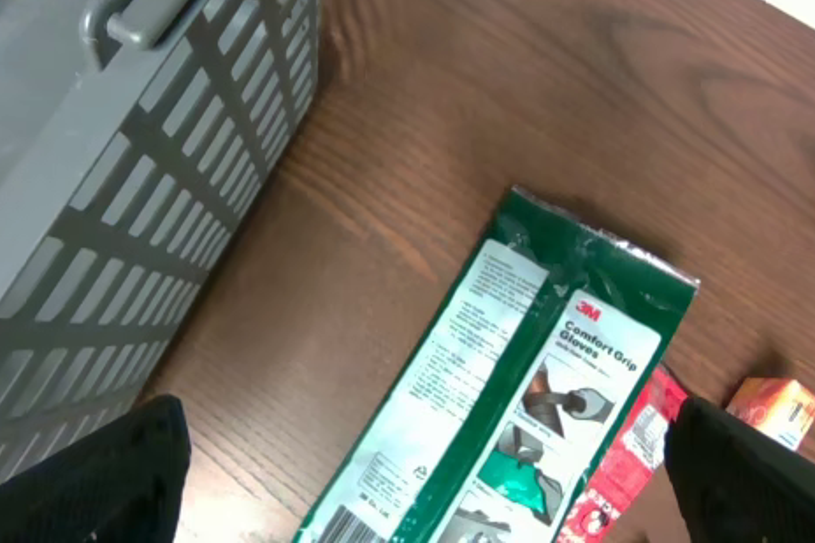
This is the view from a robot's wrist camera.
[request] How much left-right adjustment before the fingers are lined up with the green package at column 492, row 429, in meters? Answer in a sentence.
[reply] To be in line with the green package at column 492, row 429, the fingertips should slide 0.043 m right.
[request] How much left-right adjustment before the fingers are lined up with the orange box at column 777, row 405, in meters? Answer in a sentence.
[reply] To be in line with the orange box at column 777, row 405, the fingertips should slide 0.223 m right.
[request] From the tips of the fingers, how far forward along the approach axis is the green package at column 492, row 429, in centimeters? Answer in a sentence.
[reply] The forward distance from the fingertips along the gripper's axis to the green package at column 492, row 429 is 19.2 cm.
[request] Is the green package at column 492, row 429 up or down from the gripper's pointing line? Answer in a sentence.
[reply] In the gripper's own frame, pointing straight at the green package at column 492, row 429 requires the gripper to move down.
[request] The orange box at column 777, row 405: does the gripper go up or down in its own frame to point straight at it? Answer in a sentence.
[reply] To aim directly at the orange box at column 777, row 405, the end effector must shift, in its own frame, down.
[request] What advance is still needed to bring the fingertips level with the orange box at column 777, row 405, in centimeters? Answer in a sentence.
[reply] The along-axis distance from the fingertips to the orange box at column 777, row 405 works out to 20.0 cm.
